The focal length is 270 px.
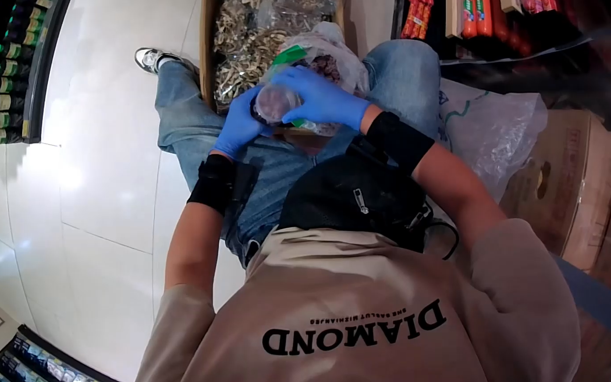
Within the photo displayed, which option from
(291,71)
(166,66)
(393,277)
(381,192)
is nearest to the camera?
(393,277)

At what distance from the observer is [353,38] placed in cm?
94.2

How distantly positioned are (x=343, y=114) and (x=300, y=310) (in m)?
0.304

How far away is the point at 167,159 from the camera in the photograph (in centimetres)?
100.8

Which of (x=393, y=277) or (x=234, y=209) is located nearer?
(x=393, y=277)

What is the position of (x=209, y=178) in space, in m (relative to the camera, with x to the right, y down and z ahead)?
(-0.172, -0.023, 0.469)

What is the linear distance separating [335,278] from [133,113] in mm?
1023

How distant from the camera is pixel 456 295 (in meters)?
0.226

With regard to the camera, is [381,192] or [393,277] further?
[381,192]

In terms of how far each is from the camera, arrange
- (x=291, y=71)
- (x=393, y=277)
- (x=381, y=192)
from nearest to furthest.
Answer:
(x=393, y=277) → (x=381, y=192) → (x=291, y=71)

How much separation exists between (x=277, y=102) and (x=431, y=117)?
311 millimetres

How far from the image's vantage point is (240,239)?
0.495 meters

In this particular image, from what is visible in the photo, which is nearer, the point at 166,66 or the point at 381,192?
the point at 381,192

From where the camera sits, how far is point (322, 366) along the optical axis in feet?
0.699

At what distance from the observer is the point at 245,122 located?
20.22 inches

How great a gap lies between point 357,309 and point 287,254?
0.466ft

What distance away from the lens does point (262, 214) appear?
488mm

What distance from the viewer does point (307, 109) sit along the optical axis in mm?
467

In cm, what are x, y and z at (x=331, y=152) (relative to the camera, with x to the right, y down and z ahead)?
(5.0, -7.3, 50.8)

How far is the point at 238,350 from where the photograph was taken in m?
0.233

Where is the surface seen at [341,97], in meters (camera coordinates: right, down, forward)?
(0.061, -0.152, 0.427)

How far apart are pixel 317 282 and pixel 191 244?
0.198 metres

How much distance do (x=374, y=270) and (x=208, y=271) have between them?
9.86 inches
